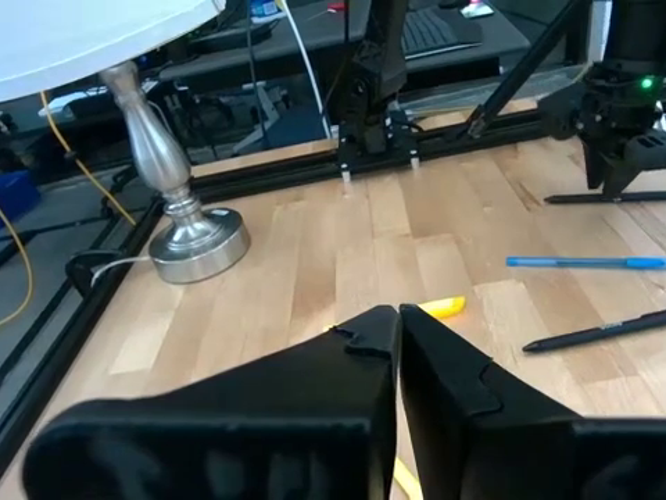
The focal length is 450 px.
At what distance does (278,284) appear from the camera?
0.52 meters

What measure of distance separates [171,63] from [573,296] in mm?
1020

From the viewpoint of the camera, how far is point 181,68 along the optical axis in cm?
104.1

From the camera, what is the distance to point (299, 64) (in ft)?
3.25

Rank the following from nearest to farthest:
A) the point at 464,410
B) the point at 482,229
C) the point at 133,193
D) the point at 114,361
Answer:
the point at 464,410 → the point at 114,361 → the point at 482,229 → the point at 133,193

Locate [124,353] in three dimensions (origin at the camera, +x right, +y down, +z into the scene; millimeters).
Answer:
(-220, 110, 483)

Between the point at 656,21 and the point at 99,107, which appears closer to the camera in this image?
the point at 656,21

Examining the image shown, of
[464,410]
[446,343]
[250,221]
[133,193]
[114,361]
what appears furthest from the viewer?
[133,193]

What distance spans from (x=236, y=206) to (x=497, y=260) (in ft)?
1.36

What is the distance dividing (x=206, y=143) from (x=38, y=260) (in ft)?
4.55

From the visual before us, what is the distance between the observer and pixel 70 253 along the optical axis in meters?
2.72

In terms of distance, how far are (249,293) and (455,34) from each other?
0.83m

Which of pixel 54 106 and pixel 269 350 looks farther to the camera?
pixel 54 106

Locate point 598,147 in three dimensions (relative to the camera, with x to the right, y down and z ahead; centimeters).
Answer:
(27.9, -10.7, 45.7)

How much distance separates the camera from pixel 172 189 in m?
0.55

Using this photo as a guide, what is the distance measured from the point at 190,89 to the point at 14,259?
2.46 m

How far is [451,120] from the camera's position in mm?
777

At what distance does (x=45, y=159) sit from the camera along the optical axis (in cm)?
357.8

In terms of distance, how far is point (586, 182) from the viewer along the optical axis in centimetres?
55.1

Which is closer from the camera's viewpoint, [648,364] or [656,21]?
[648,364]

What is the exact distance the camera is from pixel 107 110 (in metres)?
1.89

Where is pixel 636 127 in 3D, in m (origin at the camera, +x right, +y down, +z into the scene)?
(0.300, -0.121, 0.428)

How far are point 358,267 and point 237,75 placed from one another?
2.274 feet
